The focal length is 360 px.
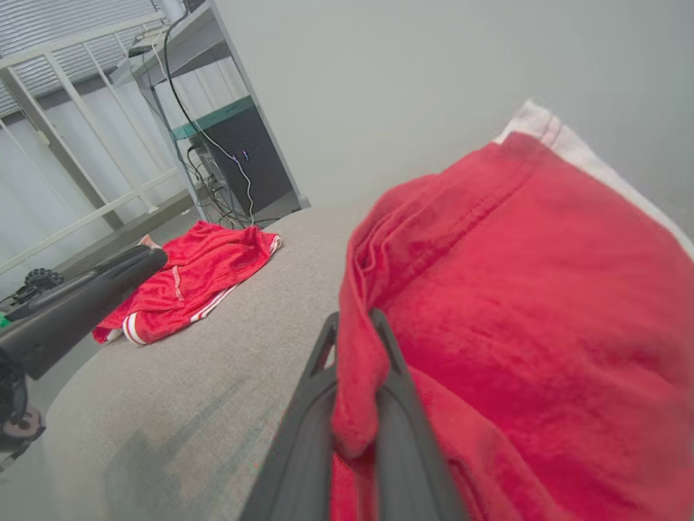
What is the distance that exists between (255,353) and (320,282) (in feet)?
0.324

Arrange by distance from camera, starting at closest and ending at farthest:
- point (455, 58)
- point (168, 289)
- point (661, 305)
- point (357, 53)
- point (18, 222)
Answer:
point (661, 305)
point (168, 289)
point (455, 58)
point (357, 53)
point (18, 222)

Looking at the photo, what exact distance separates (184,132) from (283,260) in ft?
5.013

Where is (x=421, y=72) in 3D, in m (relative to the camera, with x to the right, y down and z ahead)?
(0.135, -0.339, 0.670)

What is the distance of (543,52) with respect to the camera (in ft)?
1.750

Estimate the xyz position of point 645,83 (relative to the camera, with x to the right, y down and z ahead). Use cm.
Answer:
(39.7, -23.6, 47.6)

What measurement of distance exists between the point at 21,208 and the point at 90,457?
6.840 ft

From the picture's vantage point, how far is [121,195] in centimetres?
232.3

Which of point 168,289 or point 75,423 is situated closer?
point 75,423

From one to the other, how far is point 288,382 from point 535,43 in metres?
0.585

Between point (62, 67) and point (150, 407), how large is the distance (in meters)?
2.215

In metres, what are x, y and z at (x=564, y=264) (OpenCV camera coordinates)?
(0.078, 0.001, 0.127)

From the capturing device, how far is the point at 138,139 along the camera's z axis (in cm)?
232.2

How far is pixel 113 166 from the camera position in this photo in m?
2.242

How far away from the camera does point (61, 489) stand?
0.276 m

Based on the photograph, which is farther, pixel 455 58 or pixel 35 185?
pixel 35 185

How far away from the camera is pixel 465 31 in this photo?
58.6 centimetres

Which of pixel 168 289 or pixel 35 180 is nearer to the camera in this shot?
pixel 168 289

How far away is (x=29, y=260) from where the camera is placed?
1.788 m

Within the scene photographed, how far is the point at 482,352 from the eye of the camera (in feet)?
0.372

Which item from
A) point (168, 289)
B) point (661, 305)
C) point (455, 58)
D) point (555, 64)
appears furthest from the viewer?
point (455, 58)

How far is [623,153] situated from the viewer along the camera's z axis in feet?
1.753

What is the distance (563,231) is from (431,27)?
615mm
